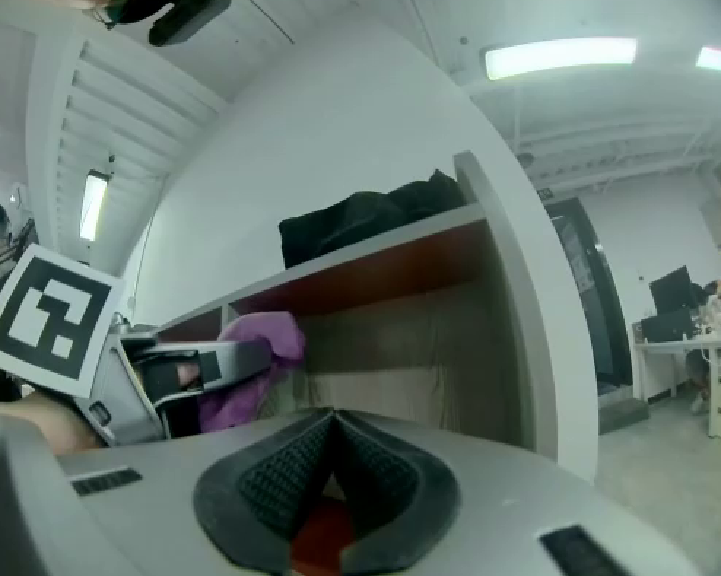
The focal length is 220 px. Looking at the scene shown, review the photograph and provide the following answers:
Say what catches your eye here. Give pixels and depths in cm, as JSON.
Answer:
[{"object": "cloth", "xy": [280, 334], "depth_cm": 18.2}]

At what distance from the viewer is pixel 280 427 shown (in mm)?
76

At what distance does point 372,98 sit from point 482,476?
0.575 meters

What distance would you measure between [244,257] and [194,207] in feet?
1.875

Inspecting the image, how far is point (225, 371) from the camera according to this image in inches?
5.06

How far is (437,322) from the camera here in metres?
0.245

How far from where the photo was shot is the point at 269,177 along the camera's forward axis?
49.0cm

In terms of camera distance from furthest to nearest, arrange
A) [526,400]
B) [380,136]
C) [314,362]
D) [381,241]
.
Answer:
1. [380,136]
2. [314,362]
3. [381,241]
4. [526,400]

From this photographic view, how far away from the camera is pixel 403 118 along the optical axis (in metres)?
0.342

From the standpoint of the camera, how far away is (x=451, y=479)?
0.047 meters

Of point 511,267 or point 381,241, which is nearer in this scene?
point 511,267

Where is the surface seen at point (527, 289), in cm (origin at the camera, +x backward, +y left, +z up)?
(-10.2, -8.7, 0.0)

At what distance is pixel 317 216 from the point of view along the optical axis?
258 millimetres

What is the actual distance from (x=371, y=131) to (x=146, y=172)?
247.0 cm

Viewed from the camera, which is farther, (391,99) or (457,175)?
(391,99)

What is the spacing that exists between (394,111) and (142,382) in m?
0.510

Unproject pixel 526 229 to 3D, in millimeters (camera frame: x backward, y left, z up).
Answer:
(-223, -191, 68)

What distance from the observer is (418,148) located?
1.029 ft
